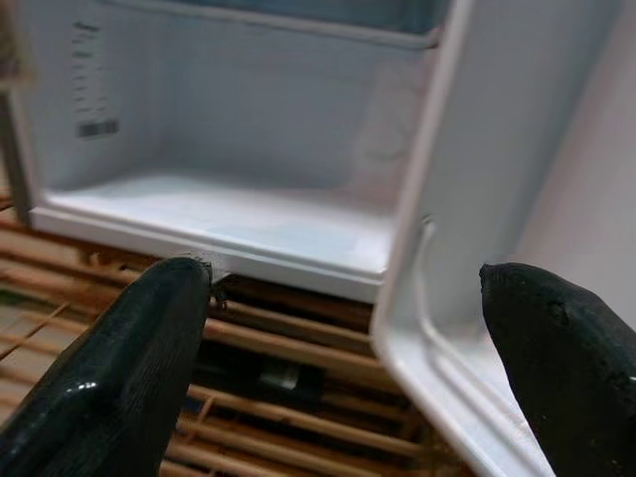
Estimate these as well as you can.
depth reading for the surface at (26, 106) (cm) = 36
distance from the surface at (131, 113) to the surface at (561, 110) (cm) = 46
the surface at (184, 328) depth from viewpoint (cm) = 8
